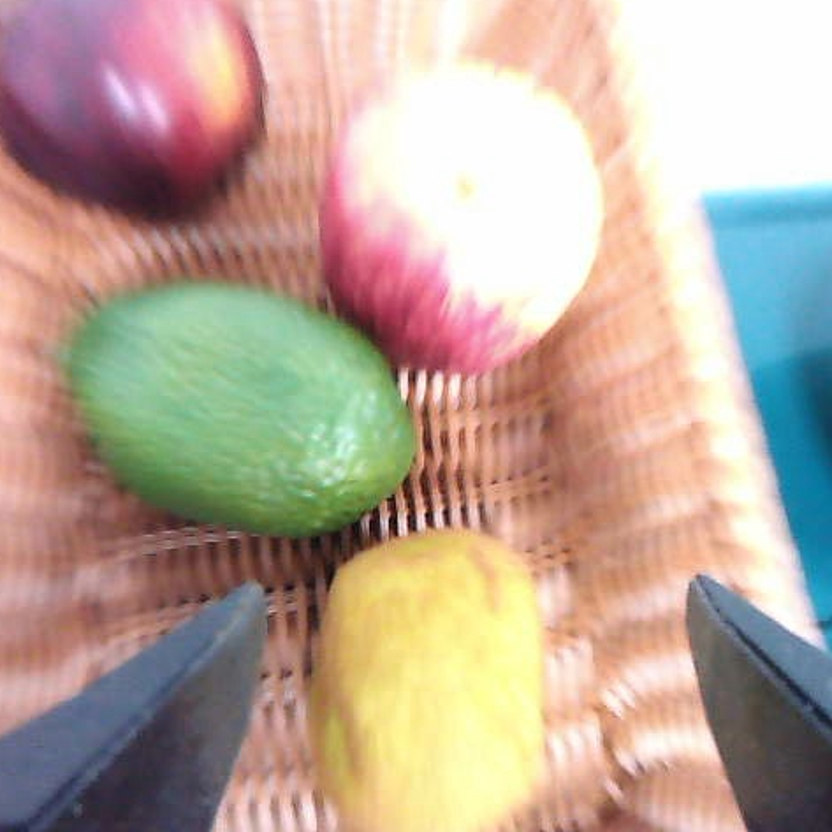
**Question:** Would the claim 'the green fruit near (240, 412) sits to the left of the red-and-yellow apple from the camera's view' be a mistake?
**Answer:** no

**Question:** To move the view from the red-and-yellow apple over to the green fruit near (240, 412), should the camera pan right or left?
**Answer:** left

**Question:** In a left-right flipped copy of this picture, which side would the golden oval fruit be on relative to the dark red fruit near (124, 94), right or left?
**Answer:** left

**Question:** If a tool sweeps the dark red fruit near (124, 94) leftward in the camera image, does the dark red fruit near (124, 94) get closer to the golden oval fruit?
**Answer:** no

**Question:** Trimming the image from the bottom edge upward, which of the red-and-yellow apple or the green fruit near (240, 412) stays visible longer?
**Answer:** the red-and-yellow apple

